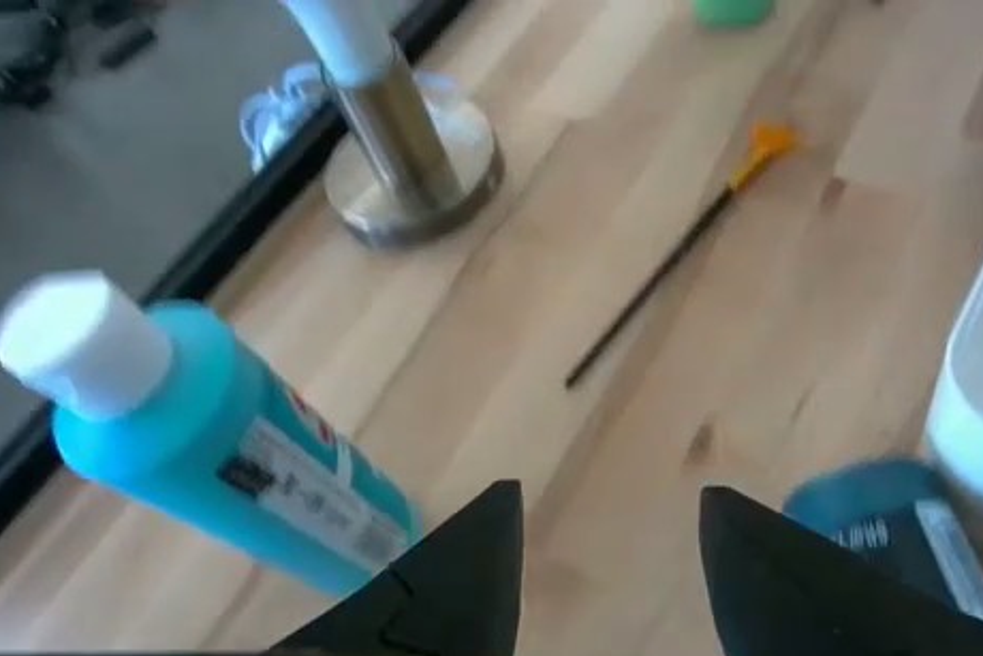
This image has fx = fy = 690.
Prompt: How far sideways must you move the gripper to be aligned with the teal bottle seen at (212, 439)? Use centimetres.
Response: The left/right gap between the gripper fingers and the teal bottle seen at (212, 439) measures 9.2 cm left.

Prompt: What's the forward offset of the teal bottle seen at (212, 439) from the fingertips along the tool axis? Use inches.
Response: The approach-axis offset between the TCP and the teal bottle seen at (212, 439) is 2.2 in.

